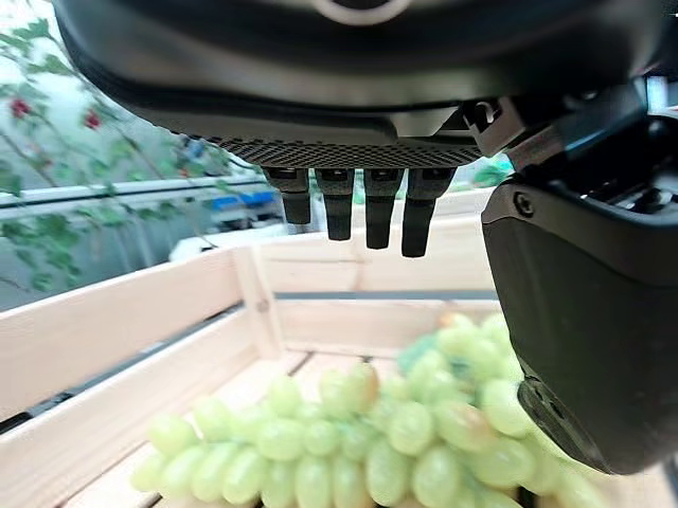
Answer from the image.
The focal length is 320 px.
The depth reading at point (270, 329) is 0.38 m.
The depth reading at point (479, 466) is 0.15 m.
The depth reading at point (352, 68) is 0.05 m.
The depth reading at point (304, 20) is 0.04 m.
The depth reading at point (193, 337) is 0.31 m.
